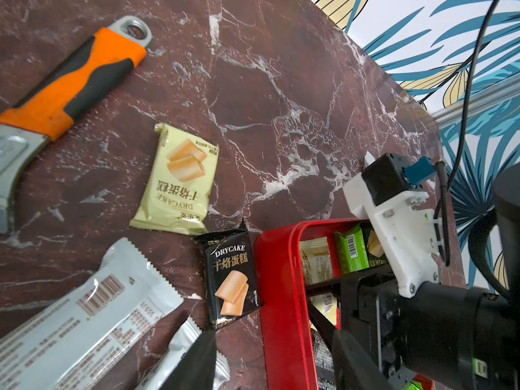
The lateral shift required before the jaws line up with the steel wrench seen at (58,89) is 13.2 cm left.
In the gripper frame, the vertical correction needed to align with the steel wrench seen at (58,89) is 8.4 cm up.
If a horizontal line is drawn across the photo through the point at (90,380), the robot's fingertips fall above it.
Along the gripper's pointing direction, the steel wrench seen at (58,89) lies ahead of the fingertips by 9.7 cm.
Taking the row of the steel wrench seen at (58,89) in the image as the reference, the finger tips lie below it.
